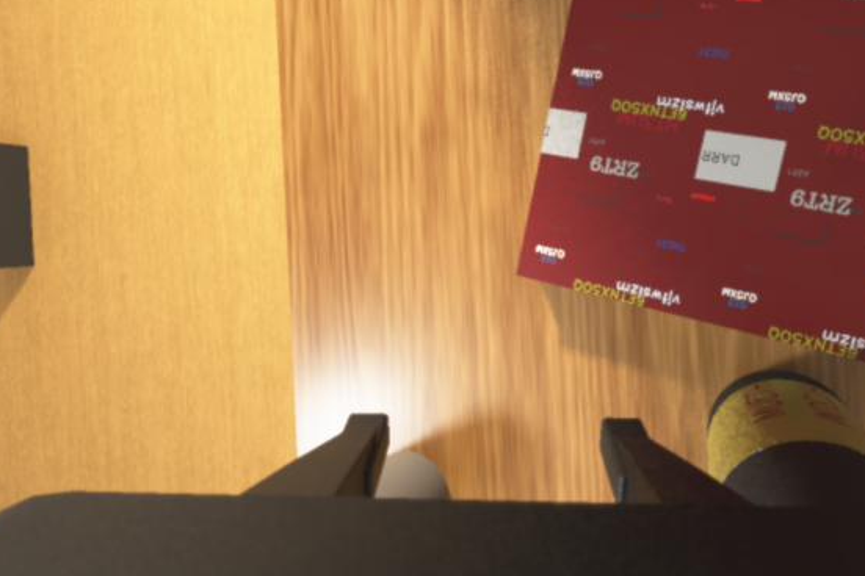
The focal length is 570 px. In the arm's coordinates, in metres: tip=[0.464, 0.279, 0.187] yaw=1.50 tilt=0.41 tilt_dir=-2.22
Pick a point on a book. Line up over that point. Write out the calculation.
Book: pixel (781, 108)
Spot straight below the gripper: (594, 331)
Gap right in the image ≈ 0.063 m
Gap up in the image ≈ 0.084 m
Image right, in the arm's axes = (cos(yaw), sin(yaw)) = (cos(1.50), sin(1.50)) = (0.071, 0.997)
Image up, in the arm's axes = (-sin(yaw), cos(yaw)) = (-0.997, 0.071)
Move = gap right × image right + gap up × image up = 0.063 × (0.071, 0.997) + 0.084 × (-0.997, 0.071) = (-0.079, 0.069) m
Goal = tip + move = (0.464, 0.279) + (-0.079, 0.069) = (0.385, 0.348) m
Distance to move = √((-0.079)² + 0.069²) = 0.105 m
Lined up before moving (within 0.02 m)? 0.105 ≥ 0.02, so no
